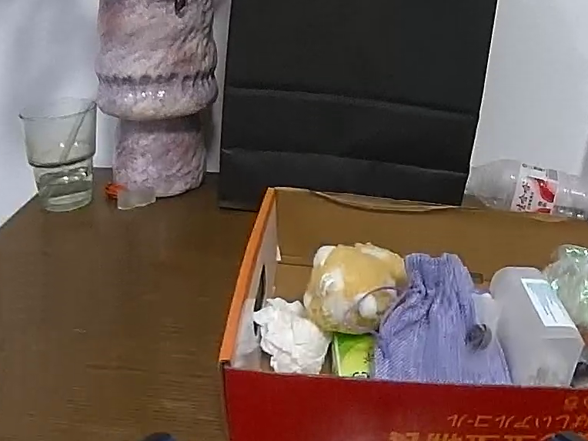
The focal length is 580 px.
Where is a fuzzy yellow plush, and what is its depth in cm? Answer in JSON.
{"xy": [358, 283], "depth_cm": 35.3}
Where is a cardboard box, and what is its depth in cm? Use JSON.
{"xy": [281, 419], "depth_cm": 29.5}
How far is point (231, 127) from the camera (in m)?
0.551
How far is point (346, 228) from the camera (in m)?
0.487
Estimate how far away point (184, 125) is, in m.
0.577
